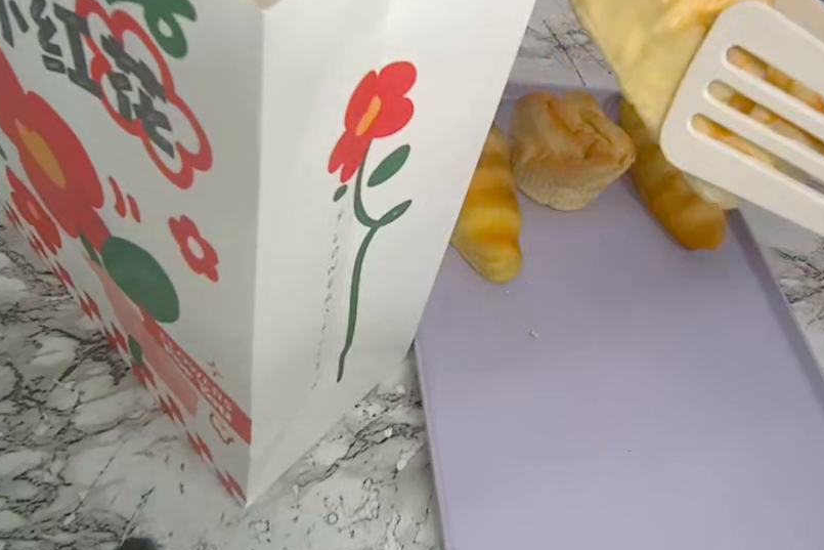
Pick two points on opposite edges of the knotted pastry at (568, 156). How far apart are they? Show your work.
True size ≈ 8.1 cm
Endpoints: (519, 100), (600, 193)
Size in the image = √((600 - 519)² + (193 - 100)²) = 123 px
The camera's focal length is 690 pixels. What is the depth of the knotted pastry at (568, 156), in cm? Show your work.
Depth = focal length × true size / size in the image = 690 × 8.1 / 123 = 45.4 cm
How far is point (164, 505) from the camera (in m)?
0.310
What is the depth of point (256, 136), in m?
0.155
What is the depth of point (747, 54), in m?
0.208
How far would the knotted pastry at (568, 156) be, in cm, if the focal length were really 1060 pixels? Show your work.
Depth = focal length × true size / size in the image = 1060 × 8.1 / 123 = 69.8 cm
